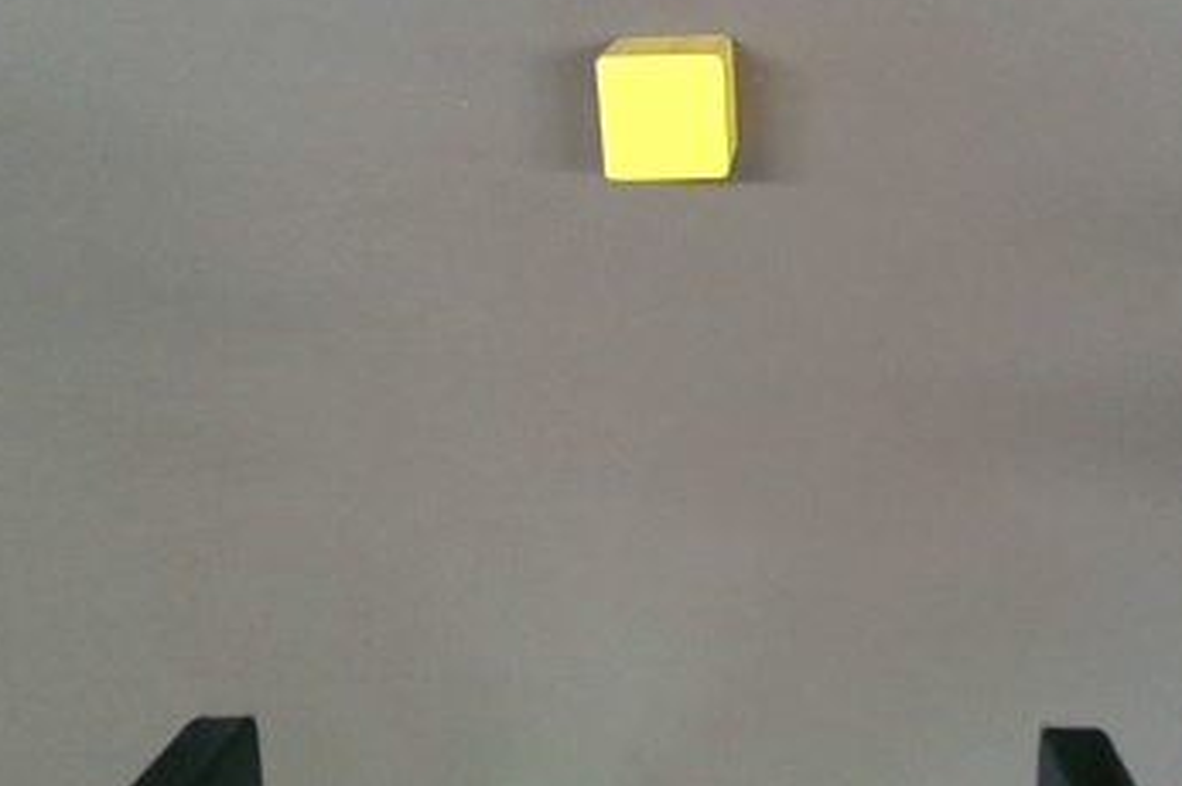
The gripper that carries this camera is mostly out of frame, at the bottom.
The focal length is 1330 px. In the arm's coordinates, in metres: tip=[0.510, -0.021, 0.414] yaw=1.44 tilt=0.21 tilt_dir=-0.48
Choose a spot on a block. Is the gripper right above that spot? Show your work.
Block: pixel (664, 107)
Spot straight below the gripper: (782, 117)
Error right in the image: about -0.044 m
Error up in the image: about 0.012 m
Image right, in the arm's axes = (cos(yaw), sin(yaw)) = (cos(1.44), sin(1.44)) = (0.130, 0.991)
Image up, in the arm's axes = (-sin(yaw), cos(yaw)) = (-0.991, 0.130)
Move = error right * image right + error up * image up = -0.044 * (0.130, 0.991) + 0.012 * (-0.991, 0.130) = (-0.018, -0.042) m
Target = tip + move = (0.510, -0.021) + (-0.018, -0.042) = (0.492, -0.063) m
Length of the move = sqrt((-0.018)^2 + (-0.042)^2) = 0.046 m
Lined up (within 0.02 m)? 0.046 >= 0.02, so no
